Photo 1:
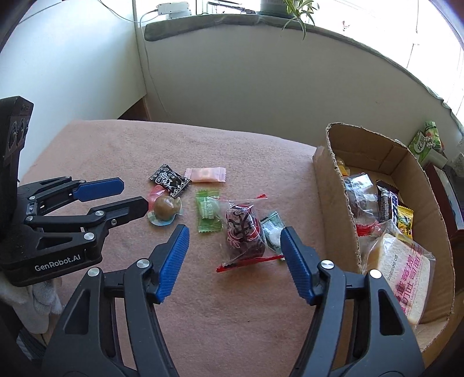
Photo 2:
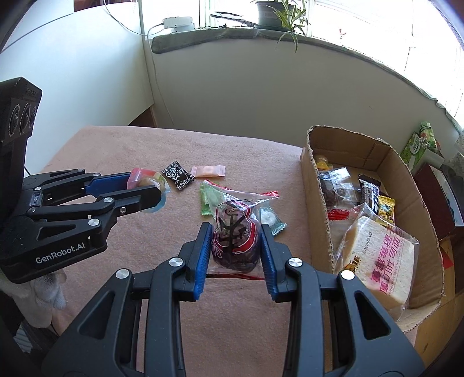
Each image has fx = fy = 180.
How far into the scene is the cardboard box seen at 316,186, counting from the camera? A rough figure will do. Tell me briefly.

Maybe 16 centimeters.

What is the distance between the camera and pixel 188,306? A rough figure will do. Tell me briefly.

Estimated at 14 centimeters.

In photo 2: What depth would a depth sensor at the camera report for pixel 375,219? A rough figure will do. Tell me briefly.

Depth: 13 centimeters.

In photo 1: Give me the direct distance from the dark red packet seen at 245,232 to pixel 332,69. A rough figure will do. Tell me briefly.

Around 57 centimeters.

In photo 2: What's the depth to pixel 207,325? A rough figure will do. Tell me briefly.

Somewhere near 12 centimeters.

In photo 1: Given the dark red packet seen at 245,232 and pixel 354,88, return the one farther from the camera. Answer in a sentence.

Pixel 354,88 is further.

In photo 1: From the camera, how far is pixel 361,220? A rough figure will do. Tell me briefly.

About 14 centimeters from the camera.

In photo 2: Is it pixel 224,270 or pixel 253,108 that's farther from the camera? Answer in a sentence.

Pixel 253,108 sits farther back.

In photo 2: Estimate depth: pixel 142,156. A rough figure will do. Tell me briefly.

Estimated at 28 centimeters.

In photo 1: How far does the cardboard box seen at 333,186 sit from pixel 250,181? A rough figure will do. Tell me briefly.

Around 9 centimeters, point to point.

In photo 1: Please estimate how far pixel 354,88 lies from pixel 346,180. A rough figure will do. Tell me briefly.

Roughly 50 centimeters in a straight line.

